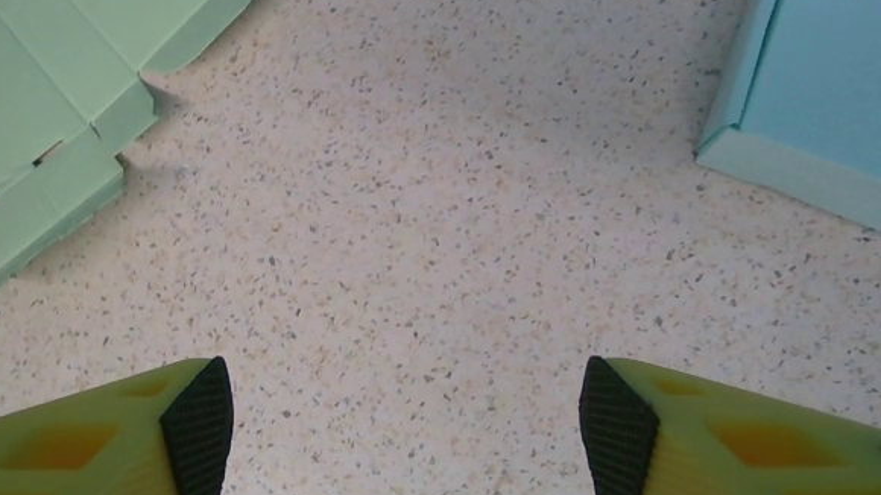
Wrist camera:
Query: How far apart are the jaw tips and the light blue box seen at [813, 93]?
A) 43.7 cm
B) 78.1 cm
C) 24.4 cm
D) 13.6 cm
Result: C) 24.4 cm
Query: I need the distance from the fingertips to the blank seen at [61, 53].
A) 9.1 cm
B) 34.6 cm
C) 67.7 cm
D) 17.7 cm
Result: B) 34.6 cm
